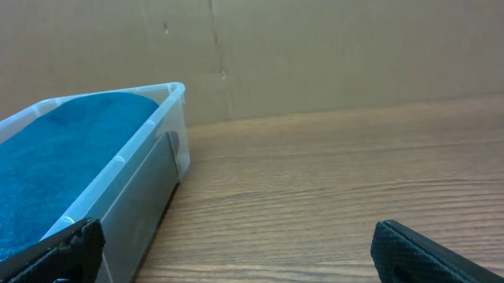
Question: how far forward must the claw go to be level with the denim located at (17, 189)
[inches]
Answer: Looking down the gripper's axis, the fingertips are behind the denim located at (17, 189) by 6.1 inches.

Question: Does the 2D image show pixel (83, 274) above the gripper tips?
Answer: No.

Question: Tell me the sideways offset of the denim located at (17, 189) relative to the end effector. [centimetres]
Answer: Seen from the wrist camera, the denim located at (17, 189) is offset from the fingertips by 21.3 centimetres left.

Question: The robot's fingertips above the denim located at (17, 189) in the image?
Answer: No.

